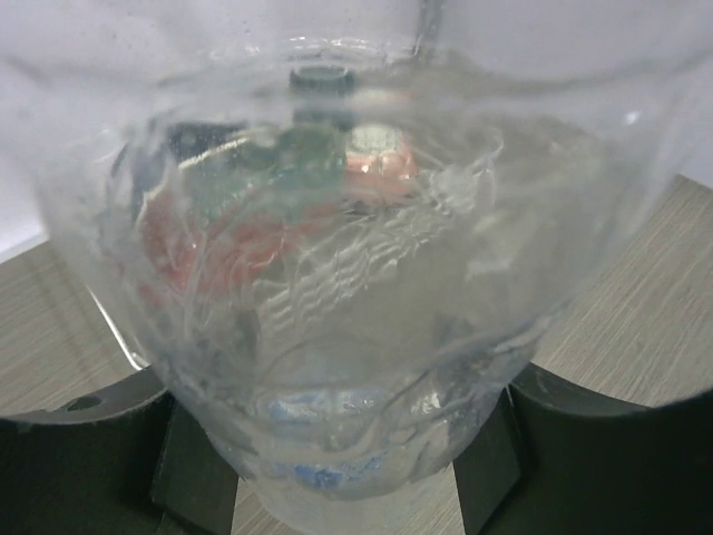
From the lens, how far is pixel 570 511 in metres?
0.065

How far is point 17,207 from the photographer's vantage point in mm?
512

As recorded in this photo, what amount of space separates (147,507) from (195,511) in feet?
0.071

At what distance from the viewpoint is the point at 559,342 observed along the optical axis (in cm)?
43.0

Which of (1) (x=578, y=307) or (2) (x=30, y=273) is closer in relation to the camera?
(1) (x=578, y=307)

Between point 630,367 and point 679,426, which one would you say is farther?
point 630,367

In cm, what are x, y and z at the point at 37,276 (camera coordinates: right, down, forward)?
(-36.3, 0.8, 49.0)

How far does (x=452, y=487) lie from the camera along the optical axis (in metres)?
0.351

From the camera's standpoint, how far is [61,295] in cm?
47.2

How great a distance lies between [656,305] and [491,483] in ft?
1.516

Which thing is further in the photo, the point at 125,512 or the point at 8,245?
the point at 8,245

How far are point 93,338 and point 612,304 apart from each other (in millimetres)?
538

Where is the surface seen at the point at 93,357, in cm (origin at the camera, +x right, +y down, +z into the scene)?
(-26.0, 8.6, 42.5)

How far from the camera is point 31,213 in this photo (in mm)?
524

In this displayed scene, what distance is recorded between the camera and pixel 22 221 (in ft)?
1.714

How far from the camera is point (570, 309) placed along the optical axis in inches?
17.93

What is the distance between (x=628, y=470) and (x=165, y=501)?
0.071 meters

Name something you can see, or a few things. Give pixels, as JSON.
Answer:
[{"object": "clear plastic bottle", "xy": [357, 279]}]
